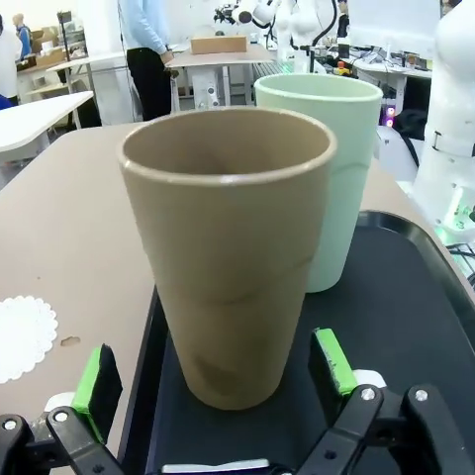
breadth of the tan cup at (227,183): 69mm.
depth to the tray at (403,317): 244mm.
